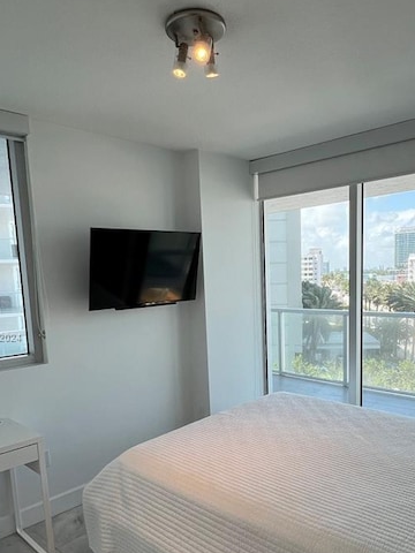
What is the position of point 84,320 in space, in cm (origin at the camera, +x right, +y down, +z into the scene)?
(-83, 33, 295)

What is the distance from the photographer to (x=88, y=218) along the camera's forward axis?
3014 mm

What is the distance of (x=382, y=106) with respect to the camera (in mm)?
2610

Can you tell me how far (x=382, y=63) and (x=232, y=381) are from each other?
2.49 m

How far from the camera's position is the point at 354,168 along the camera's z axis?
3140 millimetres

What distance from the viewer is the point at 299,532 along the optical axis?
131 cm

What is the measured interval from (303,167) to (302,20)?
178cm

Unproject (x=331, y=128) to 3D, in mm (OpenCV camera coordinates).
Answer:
(852, -976, 2991)

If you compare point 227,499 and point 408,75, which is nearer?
point 227,499

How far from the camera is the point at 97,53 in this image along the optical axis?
6.53ft

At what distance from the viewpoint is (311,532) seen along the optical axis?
129 cm

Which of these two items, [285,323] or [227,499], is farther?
[285,323]

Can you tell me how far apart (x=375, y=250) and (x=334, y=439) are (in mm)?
1790

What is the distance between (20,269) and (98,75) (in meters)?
1.26

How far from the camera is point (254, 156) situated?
3.70m

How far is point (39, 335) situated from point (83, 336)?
0.93 ft

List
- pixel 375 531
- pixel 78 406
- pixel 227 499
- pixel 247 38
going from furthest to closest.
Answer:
1. pixel 78 406
2. pixel 247 38
3. pixel 227 499
4. pixel 375 531

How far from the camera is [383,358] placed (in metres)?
3.71

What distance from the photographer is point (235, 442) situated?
6.77 ft

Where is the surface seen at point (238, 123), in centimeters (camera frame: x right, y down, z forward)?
(21, -95, 288)

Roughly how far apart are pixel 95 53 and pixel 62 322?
5.19ft

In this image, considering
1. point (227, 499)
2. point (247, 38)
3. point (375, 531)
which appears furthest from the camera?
point (247, 38)

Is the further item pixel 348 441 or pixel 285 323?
pixel 285 323
